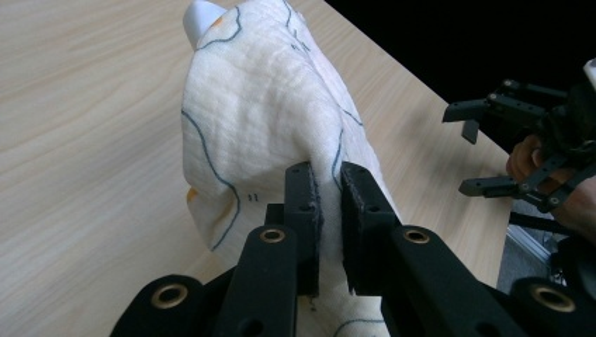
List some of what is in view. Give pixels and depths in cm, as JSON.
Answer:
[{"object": "cloth", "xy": [267, 111], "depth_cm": 11.1}, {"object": "fabric", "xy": [328, 190], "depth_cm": 9.9}]

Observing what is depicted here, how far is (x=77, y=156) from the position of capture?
20.8cm

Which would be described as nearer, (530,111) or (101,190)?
(101,190)

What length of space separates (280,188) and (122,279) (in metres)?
0.131

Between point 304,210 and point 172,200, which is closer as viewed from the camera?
point 304,210

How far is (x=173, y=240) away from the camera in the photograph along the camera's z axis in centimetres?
20.5

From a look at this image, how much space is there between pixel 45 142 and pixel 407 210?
298 millimetres

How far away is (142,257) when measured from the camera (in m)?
0.193

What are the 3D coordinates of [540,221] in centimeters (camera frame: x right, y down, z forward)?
(100.2, 21.9, 123.9)

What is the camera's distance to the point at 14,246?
0.172m

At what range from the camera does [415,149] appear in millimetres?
346

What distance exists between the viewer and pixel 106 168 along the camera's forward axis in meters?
0.211

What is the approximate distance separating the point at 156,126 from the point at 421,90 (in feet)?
1.097

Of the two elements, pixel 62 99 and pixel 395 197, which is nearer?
pixel 62 99

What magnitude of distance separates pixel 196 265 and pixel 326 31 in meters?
0.330

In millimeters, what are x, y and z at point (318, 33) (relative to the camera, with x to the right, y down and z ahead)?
(28, -174, 391)

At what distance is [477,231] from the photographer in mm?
317

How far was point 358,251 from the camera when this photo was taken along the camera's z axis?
3.13 inches
